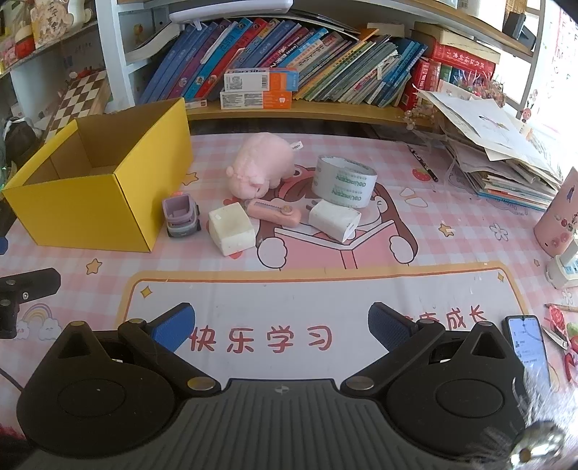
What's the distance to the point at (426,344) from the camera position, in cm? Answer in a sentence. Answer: Looking through the camera, the point at (426,344) is about 6cm away.
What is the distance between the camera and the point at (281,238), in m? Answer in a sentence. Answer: The depth of the point at (281,238) is 0.32m.
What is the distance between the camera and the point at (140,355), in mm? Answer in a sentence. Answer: The point at (140,355) appears at a camera distance of 63mm.
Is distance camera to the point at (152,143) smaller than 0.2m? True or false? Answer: false
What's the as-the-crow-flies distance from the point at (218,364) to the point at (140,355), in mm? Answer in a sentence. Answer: The segment joining the point at (218,364) and the point at (140,355) has a length of 177mm.
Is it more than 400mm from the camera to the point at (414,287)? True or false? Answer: false
